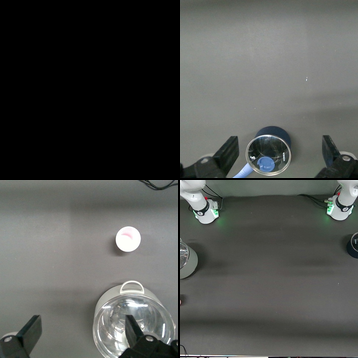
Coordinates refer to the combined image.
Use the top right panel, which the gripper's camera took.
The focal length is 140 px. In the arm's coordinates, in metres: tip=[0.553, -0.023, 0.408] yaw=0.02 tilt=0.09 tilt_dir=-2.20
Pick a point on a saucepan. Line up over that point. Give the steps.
Saucepan: pixel (269, 154)
Spot straight below the gripper: (293, 89)
Gap right in the image: about -0.091 m
Gap up in the image: about -0.233 m
Image right, in the arm's axes = (cos(yaw), sin(yaw)) = (cos(0.02), sin(0.02)) = (1.000, 0.020)
Image up, in the arm's axes = (-sin(yaw), cos(yaw)) = (-0.020, 1.000)
Move = gap right * image right + gap up * image up = -0.091 * (1.000, 0.020) + (-0.233) * (-0.020, 1.000) = (-0.086, -0.235) m
Target = tip + move = (0.553, -0.023) + (-0.086, -0.235) = (0.467, -0.258) m
Length of the move = sqrt((-0.086)^2 + (-0.235)^2) = 0.250 m
Lined up before the move (within 0.02 m)? 0.250 >= 0.02, so no
